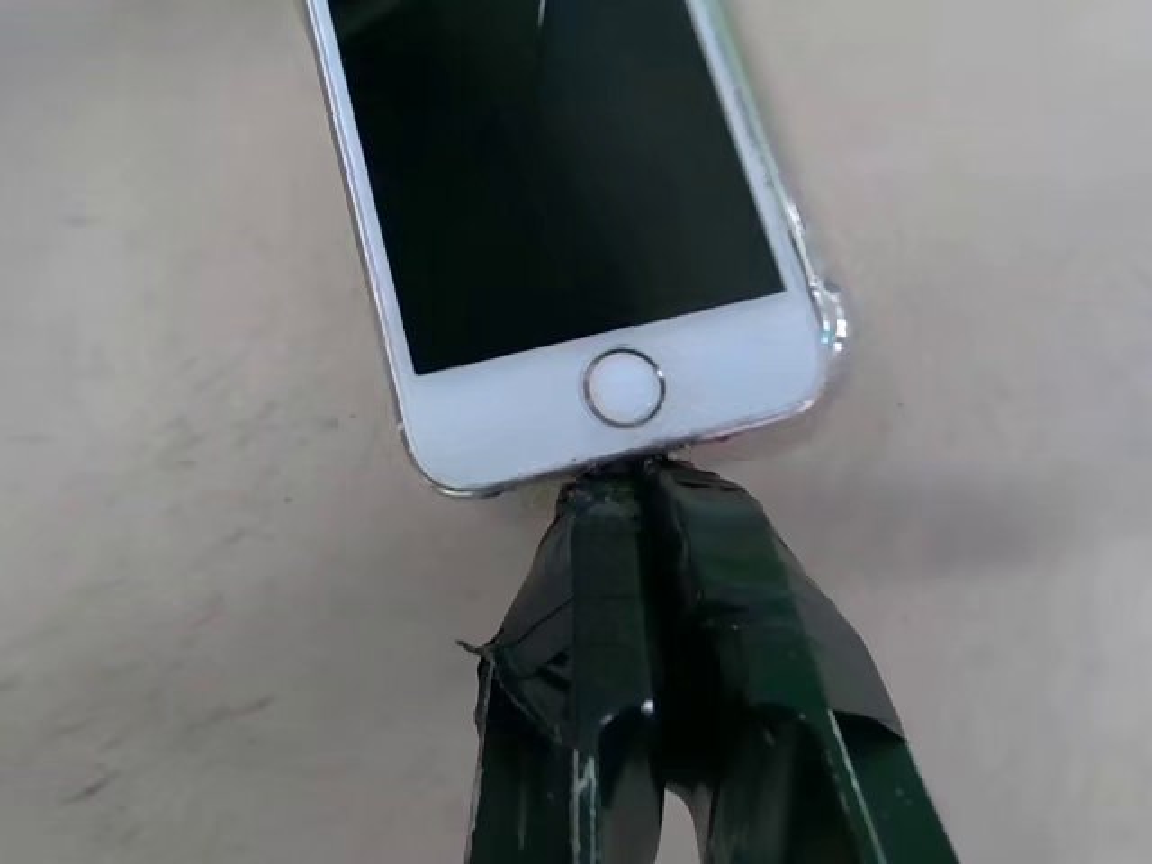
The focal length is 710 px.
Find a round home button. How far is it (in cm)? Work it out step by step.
Location: (625, 386)
Edge pixels: (584, 388), (663, 388)
Apparent size = 663 - 584 = 79 px
Real size ≈ 1.1 cm
Depth = focal length · real size / apparent size = 710 · 1.1 / 79 = 9.9 cm
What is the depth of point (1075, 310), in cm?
11.0
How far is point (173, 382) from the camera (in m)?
0.107
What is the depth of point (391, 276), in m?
0.097
